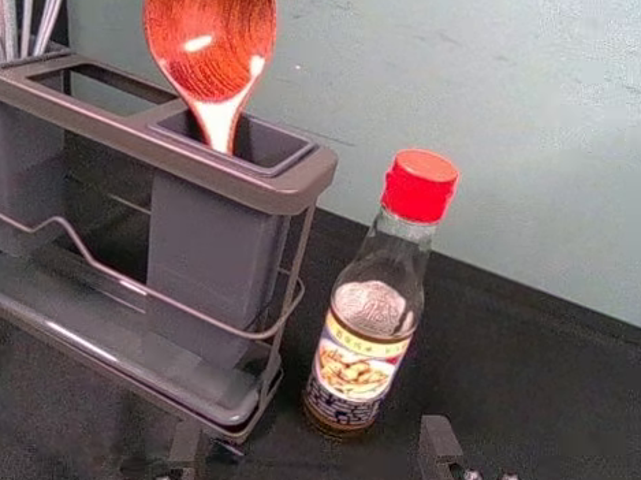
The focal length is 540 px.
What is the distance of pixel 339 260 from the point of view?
47.6 cm

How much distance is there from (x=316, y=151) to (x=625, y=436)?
300 millimetres

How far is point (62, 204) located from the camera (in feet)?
1.09

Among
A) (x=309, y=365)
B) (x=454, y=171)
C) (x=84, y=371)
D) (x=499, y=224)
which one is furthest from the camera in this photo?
(x=499, y=224)

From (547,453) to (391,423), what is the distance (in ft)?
0.34

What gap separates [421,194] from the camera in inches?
9.33

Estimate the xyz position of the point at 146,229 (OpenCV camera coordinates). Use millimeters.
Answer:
(-147, -9, 445)

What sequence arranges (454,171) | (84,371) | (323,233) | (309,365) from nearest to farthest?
(454,171), (84,371), (309,365), (323,233)

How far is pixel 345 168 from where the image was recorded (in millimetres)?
849

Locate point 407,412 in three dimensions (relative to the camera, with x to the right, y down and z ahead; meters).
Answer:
(0.055, 0.110, 0.348)

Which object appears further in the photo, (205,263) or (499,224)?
(499,224)

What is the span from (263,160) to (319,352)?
4.35 inches

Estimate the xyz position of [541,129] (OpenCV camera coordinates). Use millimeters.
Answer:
(291, -147, 735)

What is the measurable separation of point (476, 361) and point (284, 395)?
15.4 centimetres

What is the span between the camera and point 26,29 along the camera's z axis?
266 mm

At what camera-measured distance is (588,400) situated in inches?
15.75

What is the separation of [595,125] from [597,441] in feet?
1.55

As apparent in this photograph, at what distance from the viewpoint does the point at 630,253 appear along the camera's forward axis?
2.553 feet

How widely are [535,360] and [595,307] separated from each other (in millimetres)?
475

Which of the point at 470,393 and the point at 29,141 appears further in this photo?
the point at 470,393

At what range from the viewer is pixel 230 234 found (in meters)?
0.24

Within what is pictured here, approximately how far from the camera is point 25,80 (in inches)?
9.59
